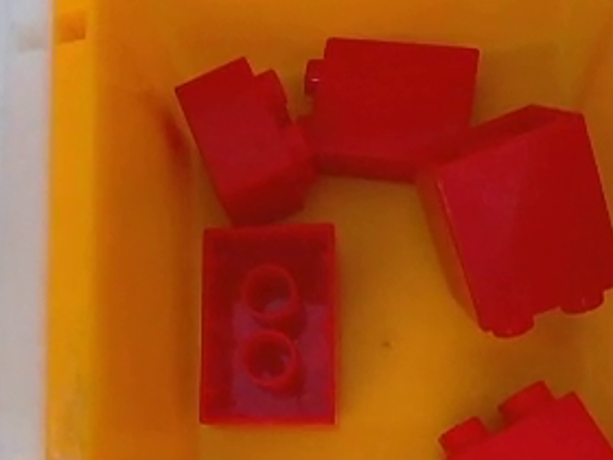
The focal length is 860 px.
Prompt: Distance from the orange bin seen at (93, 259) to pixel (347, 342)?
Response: approximately 8.7 cm

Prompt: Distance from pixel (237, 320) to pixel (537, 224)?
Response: approximately 7.0 cm

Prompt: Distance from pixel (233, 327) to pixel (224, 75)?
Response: approximately 6.1 cm

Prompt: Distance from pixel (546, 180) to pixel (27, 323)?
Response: approximately 11.2 cm

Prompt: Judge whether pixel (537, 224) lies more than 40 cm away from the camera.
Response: no

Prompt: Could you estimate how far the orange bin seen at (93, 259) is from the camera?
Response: approximately 15.8 cm

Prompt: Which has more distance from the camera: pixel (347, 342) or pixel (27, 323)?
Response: pixel (347, 342)

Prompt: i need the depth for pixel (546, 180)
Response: approximately 19.3 cm

